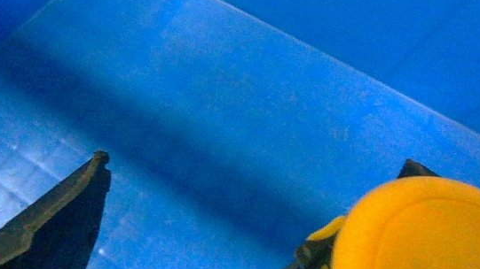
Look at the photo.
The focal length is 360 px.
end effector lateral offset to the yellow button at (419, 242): right: 3 centimeters
